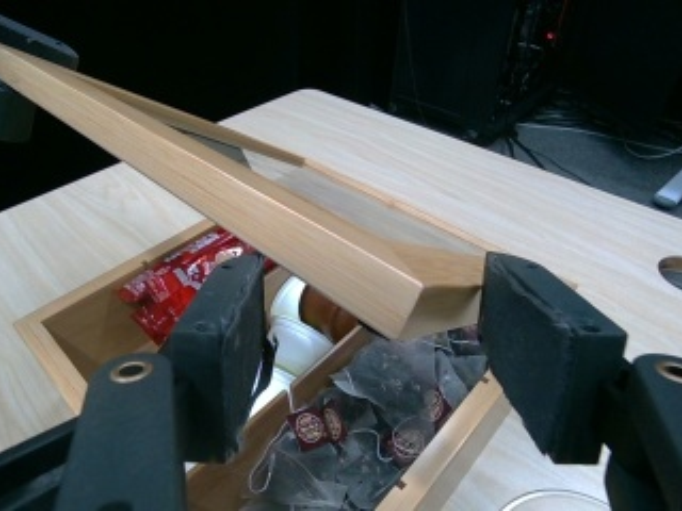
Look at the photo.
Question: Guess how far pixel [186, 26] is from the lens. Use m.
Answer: around 1.268 metres

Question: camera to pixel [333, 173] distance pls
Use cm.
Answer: around 37.7 centimetres

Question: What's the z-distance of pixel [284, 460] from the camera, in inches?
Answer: around 8.7 inches

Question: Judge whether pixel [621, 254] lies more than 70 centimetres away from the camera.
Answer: no

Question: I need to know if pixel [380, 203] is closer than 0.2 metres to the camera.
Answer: no

